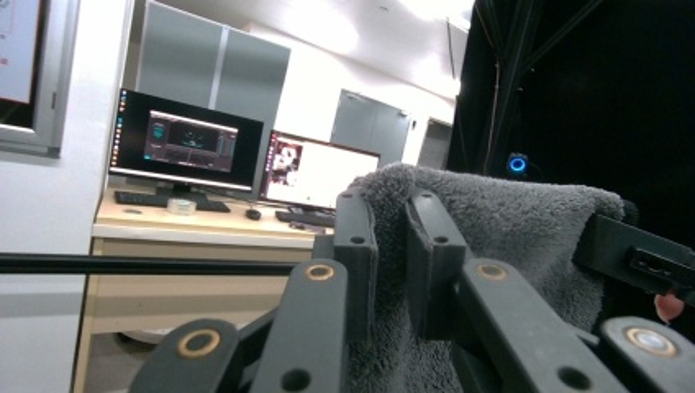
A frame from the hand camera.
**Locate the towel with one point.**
(494, 221)

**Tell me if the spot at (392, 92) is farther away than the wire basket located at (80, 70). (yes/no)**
not visible

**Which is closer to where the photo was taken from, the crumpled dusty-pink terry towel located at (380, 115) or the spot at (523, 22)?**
not in this picture

